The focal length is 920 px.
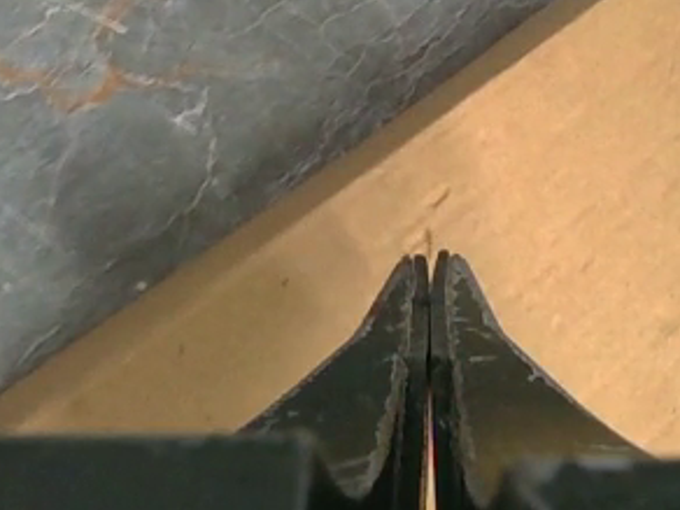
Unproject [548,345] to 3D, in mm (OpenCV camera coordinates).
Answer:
(42, 18, 181)

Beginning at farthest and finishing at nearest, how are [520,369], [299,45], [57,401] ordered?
[299,45]
[57,401]
[520,369]

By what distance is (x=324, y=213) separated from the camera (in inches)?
6.74

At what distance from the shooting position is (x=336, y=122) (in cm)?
22.3

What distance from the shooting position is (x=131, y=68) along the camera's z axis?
20.8cm

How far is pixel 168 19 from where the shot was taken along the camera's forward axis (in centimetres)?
21.0

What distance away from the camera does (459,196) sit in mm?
175

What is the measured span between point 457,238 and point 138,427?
0.067m

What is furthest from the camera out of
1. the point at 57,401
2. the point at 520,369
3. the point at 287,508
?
the point at 57,401

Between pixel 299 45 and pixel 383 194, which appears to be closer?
pixel 383 194

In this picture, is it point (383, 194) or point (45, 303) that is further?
point (45, 303)

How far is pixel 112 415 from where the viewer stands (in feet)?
0.546

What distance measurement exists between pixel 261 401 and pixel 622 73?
9.7 cm

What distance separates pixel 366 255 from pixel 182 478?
13.9 cm

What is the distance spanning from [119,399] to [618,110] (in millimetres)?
111

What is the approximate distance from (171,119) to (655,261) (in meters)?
0.112

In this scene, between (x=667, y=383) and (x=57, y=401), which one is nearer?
(x=57, y=401)

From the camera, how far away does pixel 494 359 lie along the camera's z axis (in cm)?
10.1

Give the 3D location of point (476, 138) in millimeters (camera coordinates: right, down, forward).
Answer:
(27, -23, 175)

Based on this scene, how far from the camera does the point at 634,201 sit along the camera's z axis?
0.605 feet

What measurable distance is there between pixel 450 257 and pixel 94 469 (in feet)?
0.376

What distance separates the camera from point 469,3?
23.1 cm

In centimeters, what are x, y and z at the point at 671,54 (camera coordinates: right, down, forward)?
(7.1, -4.3, 18.6)
